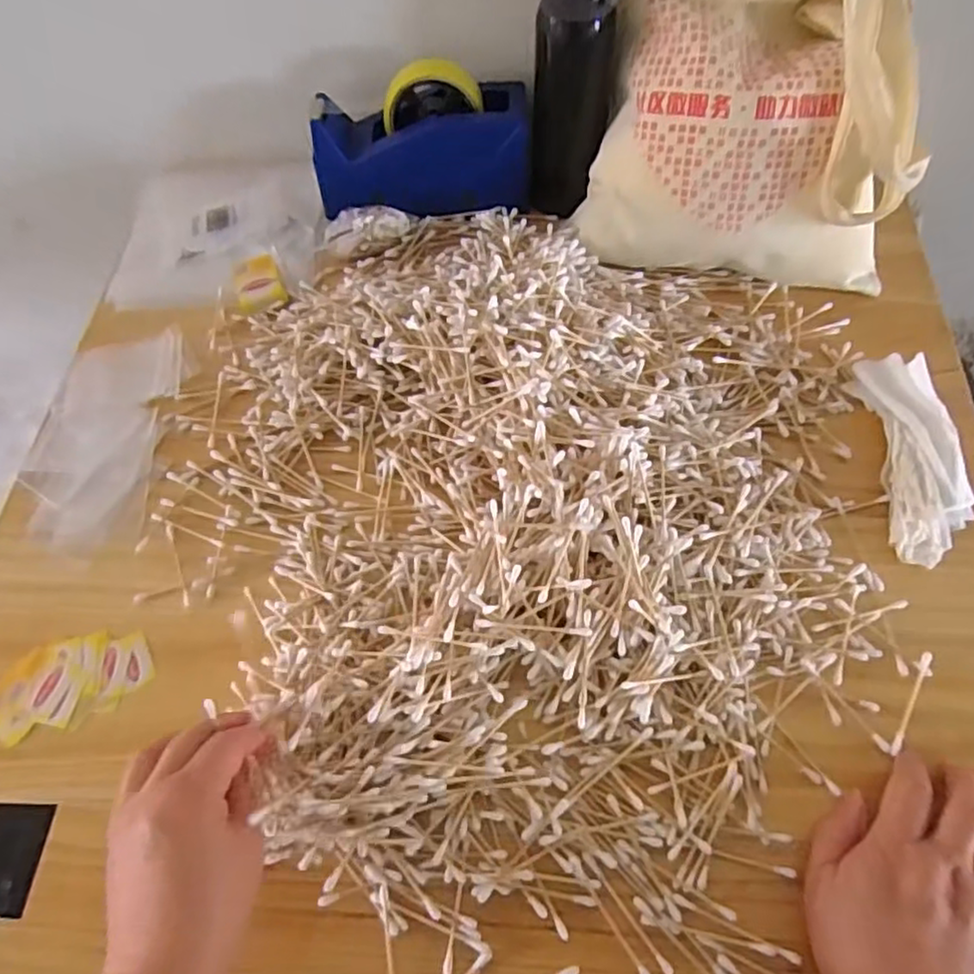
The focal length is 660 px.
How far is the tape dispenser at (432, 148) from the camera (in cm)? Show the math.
Edge pixels: (311, 139), (529, 139)
Physical size ≈ 20.1 cm
Apparent size = 529 - 311 = 218 px
Depth = focal length · physical size / apparent size = 660 · 20.1 / 218 = 60.9 cm
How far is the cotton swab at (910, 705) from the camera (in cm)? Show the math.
Edge pixels: (928, 651), (897, 755)
Physical size ≈ 7.0 cm
Apparent size = √((928 - 897)² + (755 - 651)²) = 109 px
Depth = focal length · physical size / apparent size = 660 · 7.0 / 109 = 42.4 cm
